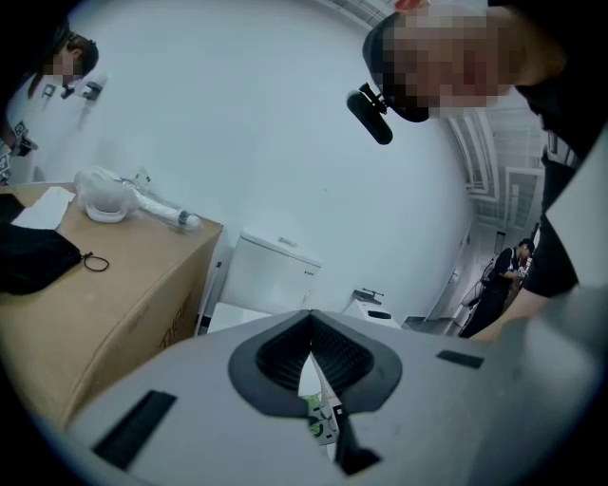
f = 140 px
* **less depth (the toilet tank at [276, 275] vs pixel [333, 221]):** the toilet tank at [276, 275]
* **pixel [334, 320] camera depth:** 9 cm
* **depth reading for pixel [321, 245]:** 83 cm
* **distance from camera to pixel [227, 140]:** 54 cm
